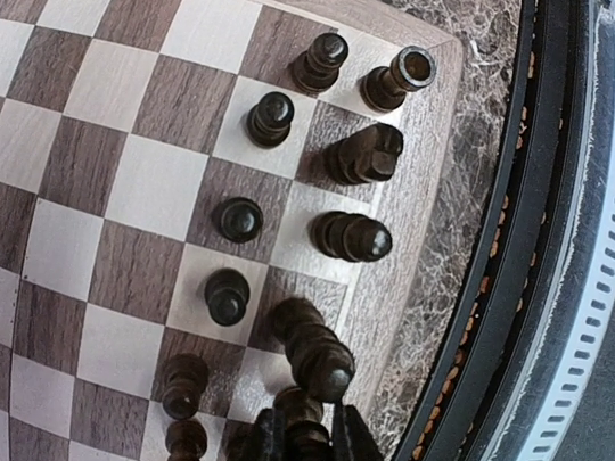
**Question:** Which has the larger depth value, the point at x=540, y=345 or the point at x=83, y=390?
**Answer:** The point at x=540, y=345

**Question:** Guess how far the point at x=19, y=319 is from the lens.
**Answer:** ~11.6 centimeters

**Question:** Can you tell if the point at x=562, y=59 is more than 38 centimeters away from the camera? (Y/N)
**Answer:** N

